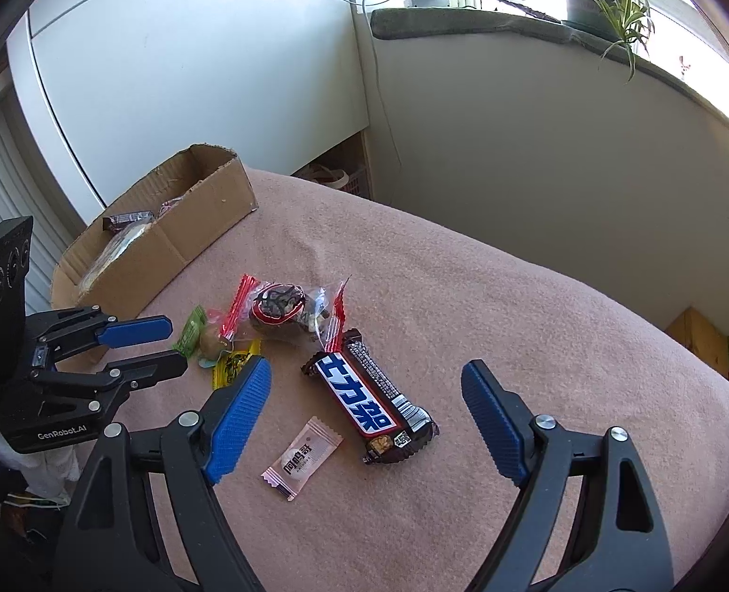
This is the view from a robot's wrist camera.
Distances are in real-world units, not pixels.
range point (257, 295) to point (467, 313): 14.0 centimetres.
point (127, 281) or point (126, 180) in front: Point (127, 281).
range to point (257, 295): 18.9 centimetres.
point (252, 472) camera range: 13.5 centimetres.
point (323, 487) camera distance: 12.9 centimetres.
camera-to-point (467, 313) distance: 17.6 centimetres.
